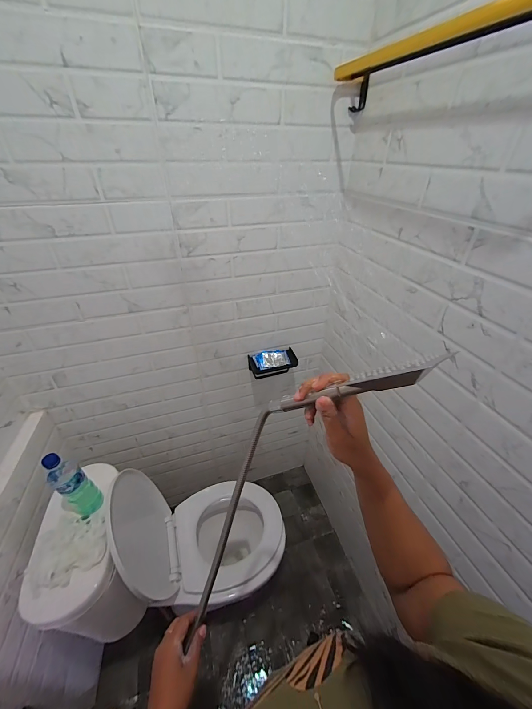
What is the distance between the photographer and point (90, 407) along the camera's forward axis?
1.010 meters

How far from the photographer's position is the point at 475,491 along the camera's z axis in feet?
1.997

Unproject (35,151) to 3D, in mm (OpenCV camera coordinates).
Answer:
(-485, -426, 589)

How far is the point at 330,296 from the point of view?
0.986 meters

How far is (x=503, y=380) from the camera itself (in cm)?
50.9

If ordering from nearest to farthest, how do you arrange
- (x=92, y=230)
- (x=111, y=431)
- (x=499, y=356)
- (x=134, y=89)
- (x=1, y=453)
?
(x=499, y=356), (x=134, y=89), (x=92, y=230), (x=1, y=453), (x=111, y=431)

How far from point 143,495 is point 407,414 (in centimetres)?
87.4

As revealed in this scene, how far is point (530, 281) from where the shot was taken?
1.449ft

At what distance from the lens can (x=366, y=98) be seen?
69.2 cm

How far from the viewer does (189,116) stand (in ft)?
2.092

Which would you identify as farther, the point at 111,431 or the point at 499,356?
the point at 111,431

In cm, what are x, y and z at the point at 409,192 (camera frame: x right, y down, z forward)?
(32.3, -36.4, 63.0)

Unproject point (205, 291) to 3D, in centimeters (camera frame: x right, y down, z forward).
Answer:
(-19.1, -20.1, 88.7)

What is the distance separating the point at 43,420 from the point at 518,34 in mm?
1397

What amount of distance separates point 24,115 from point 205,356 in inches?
28.37

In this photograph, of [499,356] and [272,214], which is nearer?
[499,356]

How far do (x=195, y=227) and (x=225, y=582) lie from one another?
112.4 centimetres

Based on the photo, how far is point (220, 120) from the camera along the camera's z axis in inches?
25.84

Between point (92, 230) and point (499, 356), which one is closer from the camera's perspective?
point (499, 356)

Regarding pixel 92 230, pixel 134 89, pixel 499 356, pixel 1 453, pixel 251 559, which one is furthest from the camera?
pixel 251 559

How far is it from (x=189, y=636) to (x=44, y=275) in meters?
0.848

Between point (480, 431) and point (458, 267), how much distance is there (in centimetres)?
33.4

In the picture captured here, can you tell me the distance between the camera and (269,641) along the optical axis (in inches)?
43.57
